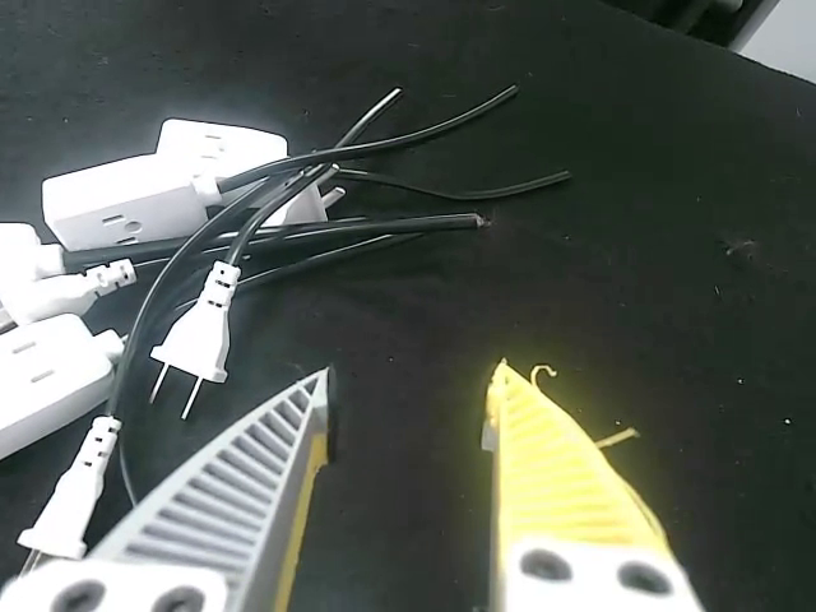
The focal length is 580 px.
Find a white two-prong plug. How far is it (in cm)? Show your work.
Position in the image: (194, 347)
Edge pixels: (177, 321), (225, 356)
Size in pixels = sqrt((225 - 177)**2 + (356 - 321)**2) = 59 px
True size ~ 2.0 cm
Depth = focal length * true size / size in pixels = 580 * 2.0 / 59 = 19.7 cm
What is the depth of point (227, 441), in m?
0.10
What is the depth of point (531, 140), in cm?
30.0
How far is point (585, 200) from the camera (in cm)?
28.3
